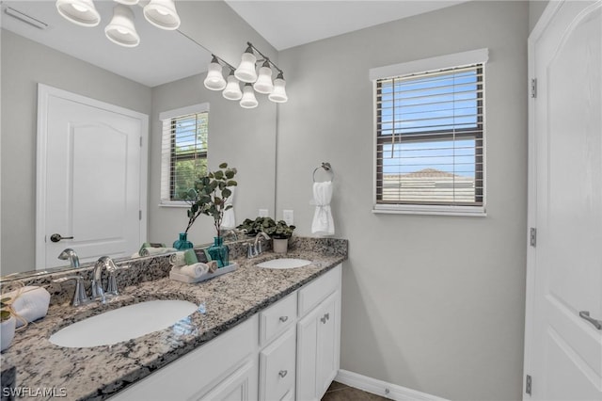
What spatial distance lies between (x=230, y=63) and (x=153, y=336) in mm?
1704

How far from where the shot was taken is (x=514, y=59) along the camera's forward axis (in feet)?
5.36

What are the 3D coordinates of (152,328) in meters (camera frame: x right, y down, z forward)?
(-0.53, 0.46, 1.01)

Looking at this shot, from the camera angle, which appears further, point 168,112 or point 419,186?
point 419,186

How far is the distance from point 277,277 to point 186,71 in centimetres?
121

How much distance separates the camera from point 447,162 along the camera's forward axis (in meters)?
1.82

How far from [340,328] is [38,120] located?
2025 millimetres

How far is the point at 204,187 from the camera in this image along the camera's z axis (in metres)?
1.63

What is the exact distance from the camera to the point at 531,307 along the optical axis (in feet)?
4.97

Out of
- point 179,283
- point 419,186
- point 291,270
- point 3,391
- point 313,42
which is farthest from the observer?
point 313,42

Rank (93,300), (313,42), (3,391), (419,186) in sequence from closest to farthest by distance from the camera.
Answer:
(3,391) < (93,300) < (419,186) < (313,42)

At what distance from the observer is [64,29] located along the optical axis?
3.29 feet

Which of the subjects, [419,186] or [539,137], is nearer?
[539,137]

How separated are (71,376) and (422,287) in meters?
1.81

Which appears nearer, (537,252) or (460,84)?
(537,252)

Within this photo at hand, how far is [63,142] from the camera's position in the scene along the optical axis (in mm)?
1012

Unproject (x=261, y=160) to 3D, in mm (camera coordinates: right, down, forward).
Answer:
(-314, -314, 2215)

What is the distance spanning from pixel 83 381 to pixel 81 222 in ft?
2.28

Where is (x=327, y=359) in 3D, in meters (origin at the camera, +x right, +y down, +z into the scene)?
(0.17, 1.03, 1.84)

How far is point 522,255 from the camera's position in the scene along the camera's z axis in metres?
1.61

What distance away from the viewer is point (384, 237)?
1.96 metres

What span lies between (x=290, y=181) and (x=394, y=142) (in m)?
0.85

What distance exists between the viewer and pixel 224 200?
173 cm
